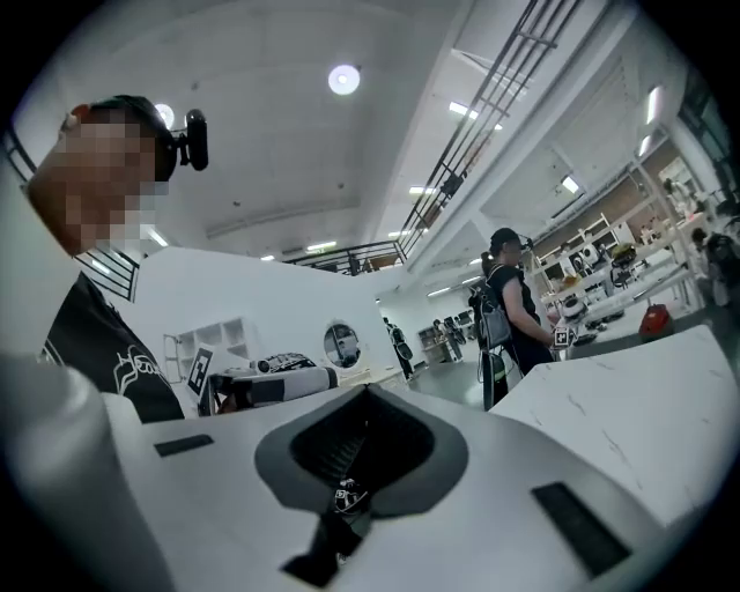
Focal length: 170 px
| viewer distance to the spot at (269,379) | 0.5 ft |
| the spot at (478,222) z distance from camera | 7.6 ft |
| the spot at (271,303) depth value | 6.9 ft |
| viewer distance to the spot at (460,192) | 7.5 ft |
